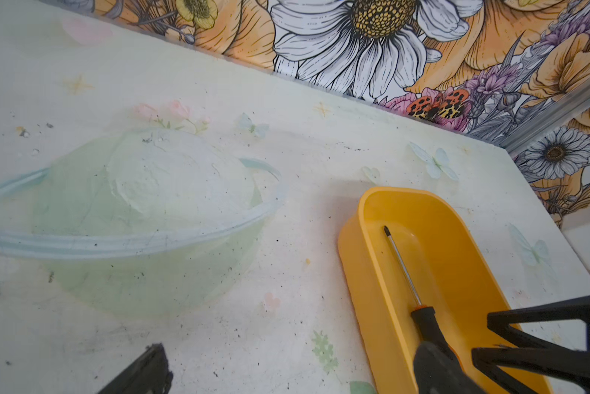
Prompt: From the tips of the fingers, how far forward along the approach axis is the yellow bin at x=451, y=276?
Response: 18.8 cm

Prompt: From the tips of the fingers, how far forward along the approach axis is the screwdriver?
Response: 14.2 cm

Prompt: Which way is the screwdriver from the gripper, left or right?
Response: right

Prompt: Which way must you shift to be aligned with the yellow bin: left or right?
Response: right

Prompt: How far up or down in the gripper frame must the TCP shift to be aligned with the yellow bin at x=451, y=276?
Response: down by 11.5 cm

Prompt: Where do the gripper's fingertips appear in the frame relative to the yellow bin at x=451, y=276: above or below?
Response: below

